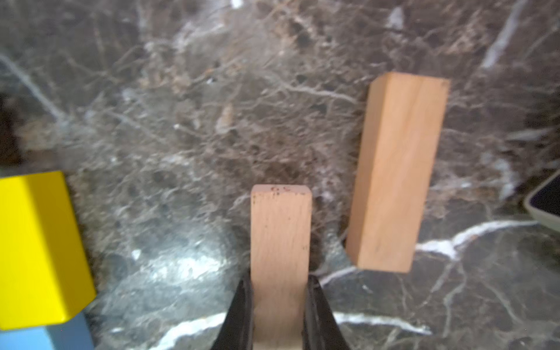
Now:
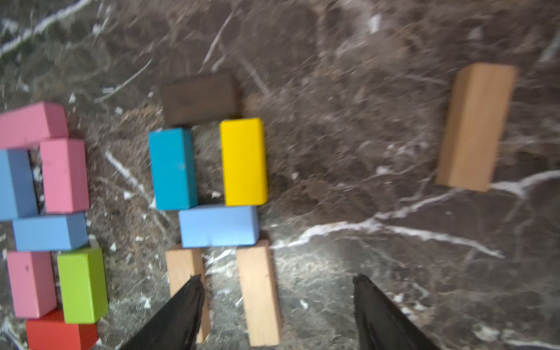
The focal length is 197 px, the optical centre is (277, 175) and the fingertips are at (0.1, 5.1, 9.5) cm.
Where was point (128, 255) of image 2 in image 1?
out of view
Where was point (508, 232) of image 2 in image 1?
[436, 303]
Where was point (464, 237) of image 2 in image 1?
[385, 315]
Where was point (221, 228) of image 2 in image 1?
out of view
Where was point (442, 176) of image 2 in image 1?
[353, 246]
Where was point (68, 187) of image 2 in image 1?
out of view
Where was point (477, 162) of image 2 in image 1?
[396, 233]
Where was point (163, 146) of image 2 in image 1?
out of view
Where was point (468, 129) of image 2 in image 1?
[384, 180]
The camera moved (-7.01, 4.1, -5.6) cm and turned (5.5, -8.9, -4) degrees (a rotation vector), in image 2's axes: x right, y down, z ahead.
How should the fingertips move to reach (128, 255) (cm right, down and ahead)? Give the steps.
Same point in image 1: out of view, so can't triangulate
Depth by eye ≈ 18.6 cm
Right of the camera ≈ -14.2 cm
Down from the camera ≈ 7.1 cm
From the fingertips = (right, down, depth) - fingertips = (-14.2, 7.1, 18.6) - (0.1, 5.1, 9.5) = (-14.3, 2.0, 9.1) cm
Between the fingers? no
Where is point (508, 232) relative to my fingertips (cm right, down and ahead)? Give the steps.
Same point in image 1: (436, 303)
Lens distortion: small
Without the rotation = (436, 303) rotated by (-5.5, 8.9, 4) degrees = (498, 372)
Parallax in y = 372 - 232 = 140 px
Pixels from centre = 372 - 175 = 197 px
Depth = (focal length · move down - pixels from centre · move ahead) / parallax = (197 · 4.1 - 197 · (-5.6)) / 140 = (807.7 - (-1103.2)) / 140 = 1910.9 / 140 = 13.6 cm
Right of the camera ≈ 16.0 cm
Down from the camera ≈ 3.7 cm
From the fingertips = (right, down, depth) - fingertips = (16.0, 3.7, 13.6) - (0.1, 5.1, 9.5) = (15.9, -1.4, 4.1) cm
Between the fingers? no
